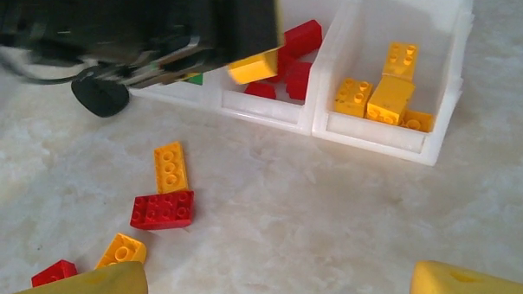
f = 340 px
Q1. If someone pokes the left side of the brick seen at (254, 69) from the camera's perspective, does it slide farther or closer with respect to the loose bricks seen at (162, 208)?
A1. farther

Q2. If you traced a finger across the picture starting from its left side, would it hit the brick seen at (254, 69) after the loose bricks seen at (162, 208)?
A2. yes

